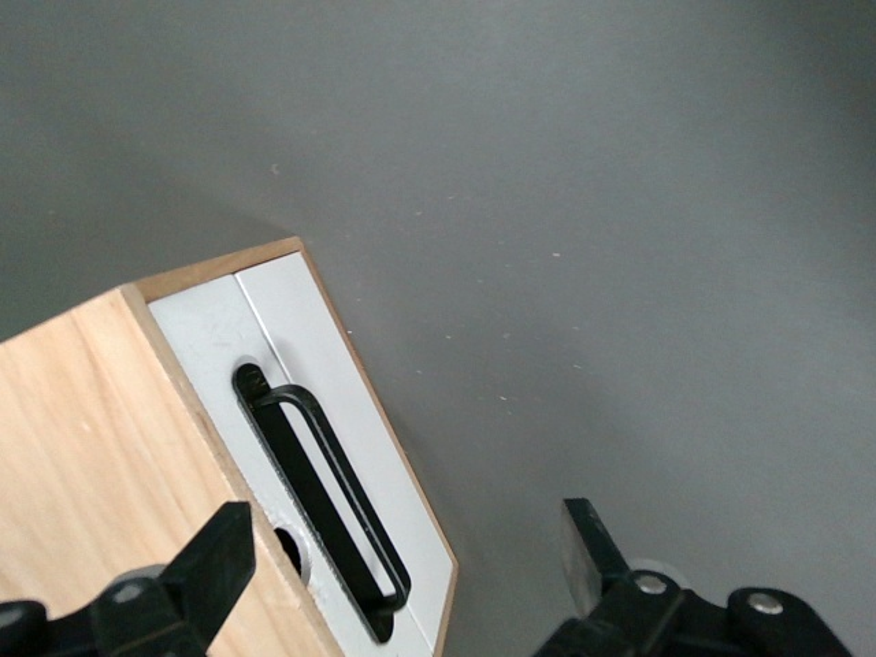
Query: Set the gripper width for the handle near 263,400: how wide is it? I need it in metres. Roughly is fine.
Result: 0.04
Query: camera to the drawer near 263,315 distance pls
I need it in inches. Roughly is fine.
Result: 14
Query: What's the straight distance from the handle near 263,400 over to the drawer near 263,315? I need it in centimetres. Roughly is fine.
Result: 7
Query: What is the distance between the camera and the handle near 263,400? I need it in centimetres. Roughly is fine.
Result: 31
